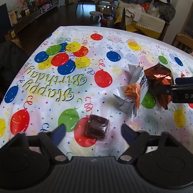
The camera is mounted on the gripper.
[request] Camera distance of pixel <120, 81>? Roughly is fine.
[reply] 24 centimetres.
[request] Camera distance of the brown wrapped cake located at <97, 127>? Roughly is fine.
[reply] 16 centimetres.
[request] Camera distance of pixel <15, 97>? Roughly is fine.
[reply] 19 centimetres.
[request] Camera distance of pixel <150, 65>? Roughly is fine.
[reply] 28 centimetres.
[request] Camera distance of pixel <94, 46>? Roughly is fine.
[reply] 30 centimetres.
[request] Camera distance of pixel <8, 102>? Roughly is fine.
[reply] 18 centimetres.
